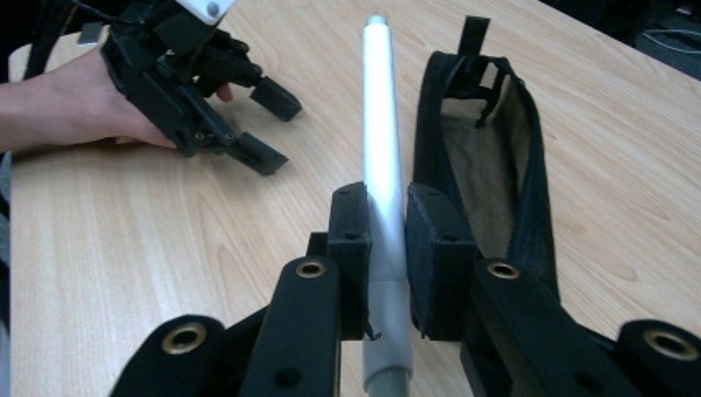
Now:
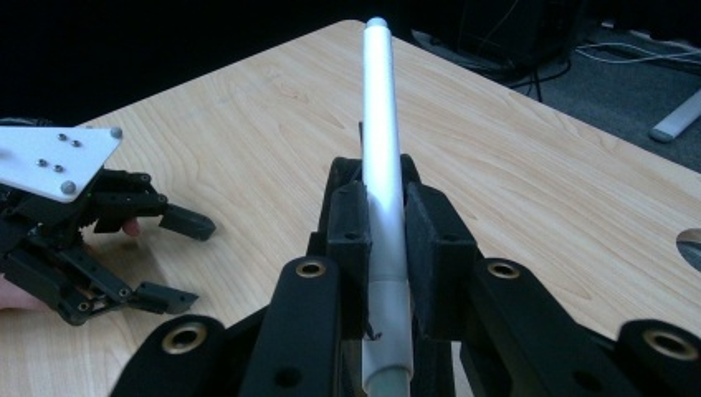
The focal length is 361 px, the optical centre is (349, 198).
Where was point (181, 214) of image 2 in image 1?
[273, 87]
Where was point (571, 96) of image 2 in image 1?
hidden
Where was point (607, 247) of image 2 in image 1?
[690, 179]
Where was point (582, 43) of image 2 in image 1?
[652, 27]
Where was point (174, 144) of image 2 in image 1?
[255, 39]
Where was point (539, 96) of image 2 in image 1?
hidden
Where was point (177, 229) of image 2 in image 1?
[266, 103]
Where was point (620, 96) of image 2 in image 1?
hidden
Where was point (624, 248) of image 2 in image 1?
out of view
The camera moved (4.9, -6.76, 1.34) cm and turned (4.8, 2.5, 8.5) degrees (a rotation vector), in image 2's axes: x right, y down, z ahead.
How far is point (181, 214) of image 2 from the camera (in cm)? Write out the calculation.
In image 1: (273, 87)
Lens distortion: small
Without the rotation = (273, 87) rotated by (-4.8, -2.5, -8.5) degrees = (245, 132)
Disparity in y = 132 − 214 = -82 px
Pixels from centre = 132 − 198 = -66 px
Depth = (focal length × move down − pixels from centre × move ahead) ÷ disparity = (361 × (-6.76) − (-66) × 1.34) ÷ (-82) = (-2440.36 − (-88.44)) ÷ (-82) = -2351.92 ÷ (-82) = 28.7 cm
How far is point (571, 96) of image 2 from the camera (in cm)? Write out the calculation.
In image 1: hidden, so can't triangulate
Depth ≈ 145.0 cm
